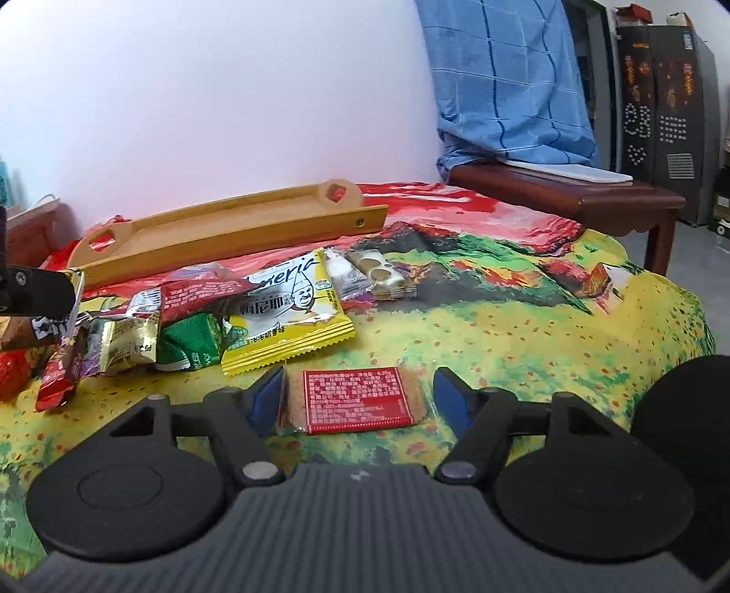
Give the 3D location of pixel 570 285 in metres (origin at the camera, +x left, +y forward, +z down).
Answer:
(-0.169, 0.238, -0.004)

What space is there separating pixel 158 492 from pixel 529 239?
1.224ft

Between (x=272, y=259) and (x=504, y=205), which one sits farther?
(x=504, y=205)

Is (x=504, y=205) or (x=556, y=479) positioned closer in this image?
(x=556, y=479)

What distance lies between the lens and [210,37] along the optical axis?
21.25 inches

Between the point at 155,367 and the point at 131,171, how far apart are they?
0.679 m

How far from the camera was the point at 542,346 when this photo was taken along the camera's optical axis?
180 mm

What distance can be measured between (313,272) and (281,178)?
0.586 meters

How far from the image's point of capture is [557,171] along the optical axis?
0.581 metres

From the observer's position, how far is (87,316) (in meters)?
0.203

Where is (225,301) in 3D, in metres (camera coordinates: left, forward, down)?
(0.078, 0.184, 0.006)

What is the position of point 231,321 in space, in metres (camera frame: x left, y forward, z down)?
(0.075, 0.187, 0.018)

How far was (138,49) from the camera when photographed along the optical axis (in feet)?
1.627

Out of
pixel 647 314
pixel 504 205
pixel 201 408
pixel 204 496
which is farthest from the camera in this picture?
pixel 504 205

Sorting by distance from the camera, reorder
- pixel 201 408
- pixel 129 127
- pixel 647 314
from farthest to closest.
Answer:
pixel 129 127, pixel 647 314, pixel 201 408

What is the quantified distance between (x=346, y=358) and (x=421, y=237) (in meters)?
0.173

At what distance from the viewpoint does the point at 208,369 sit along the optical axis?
17.7 cm

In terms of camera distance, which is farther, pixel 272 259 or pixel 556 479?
pixel 272 259

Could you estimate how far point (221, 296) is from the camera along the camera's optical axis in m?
0.178

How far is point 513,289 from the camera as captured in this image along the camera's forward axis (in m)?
0.236

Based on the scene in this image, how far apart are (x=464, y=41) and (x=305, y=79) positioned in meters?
0.383

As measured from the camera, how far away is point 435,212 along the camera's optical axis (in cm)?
42.2

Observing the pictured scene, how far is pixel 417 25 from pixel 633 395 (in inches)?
33.60
